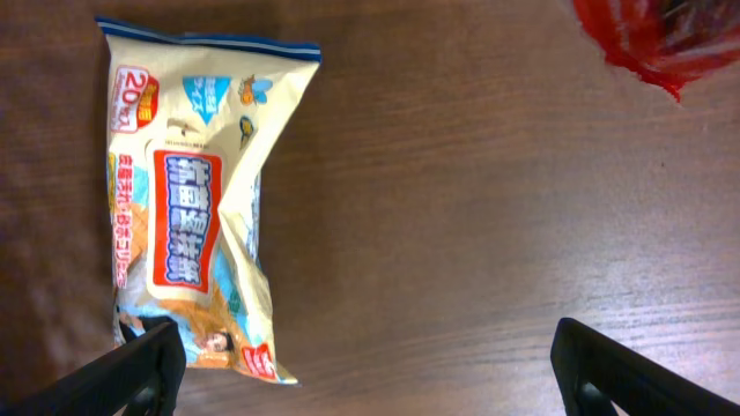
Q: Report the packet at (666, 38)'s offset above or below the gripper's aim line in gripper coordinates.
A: 6.5 cm up.
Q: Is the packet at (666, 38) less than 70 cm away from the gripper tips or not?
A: Yes.
